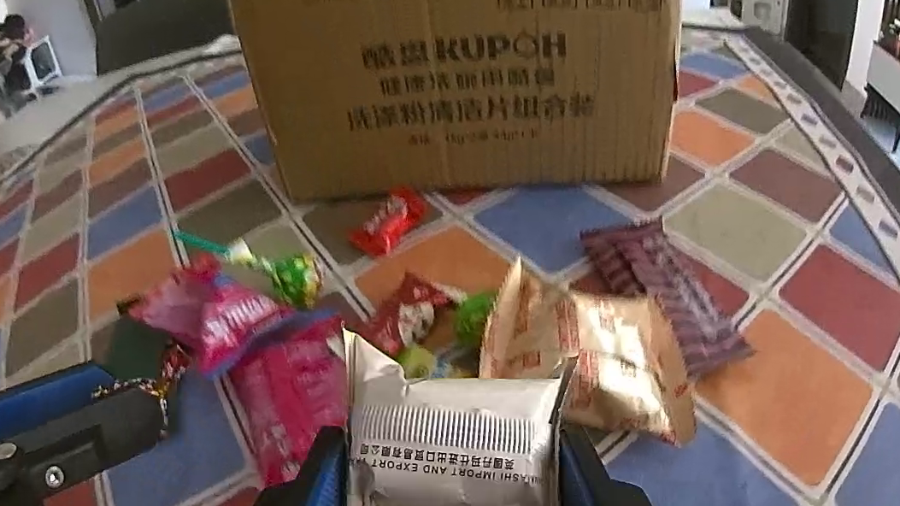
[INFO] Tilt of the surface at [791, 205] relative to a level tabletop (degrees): 0
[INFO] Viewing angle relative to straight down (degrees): 51
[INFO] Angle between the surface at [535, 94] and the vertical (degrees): 3
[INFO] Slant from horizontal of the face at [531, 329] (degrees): 32
